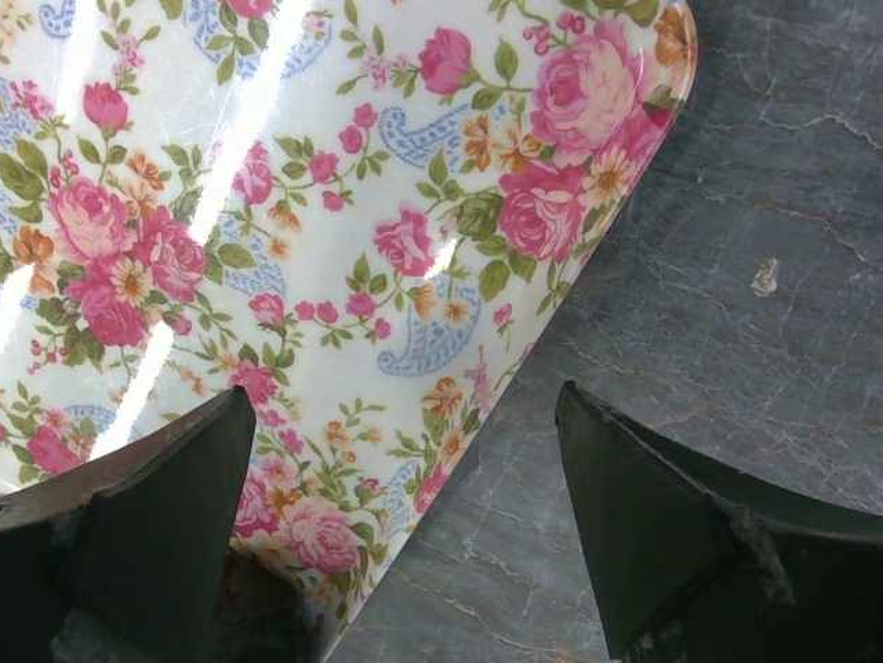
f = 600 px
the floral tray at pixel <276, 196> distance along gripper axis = 65 millimetres.
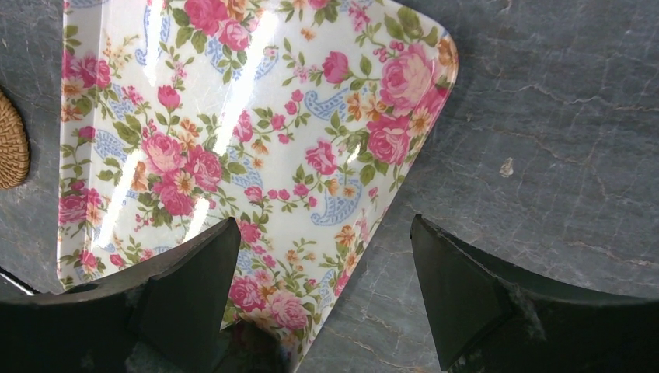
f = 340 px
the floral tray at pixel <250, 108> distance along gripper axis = 78 millimetres.
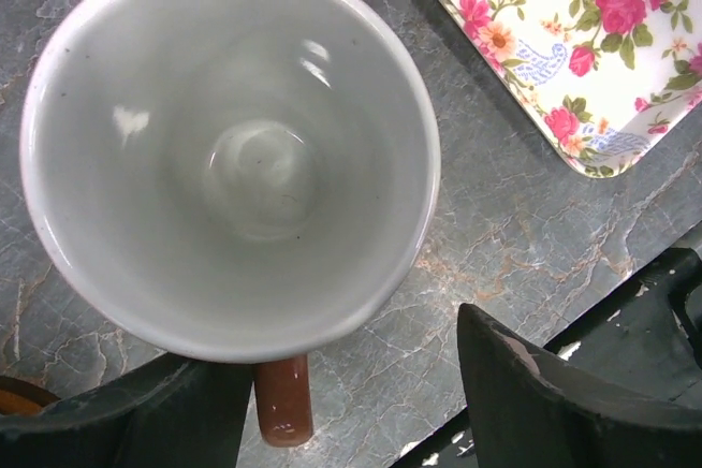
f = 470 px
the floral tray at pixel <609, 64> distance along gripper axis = 126 millimetres.
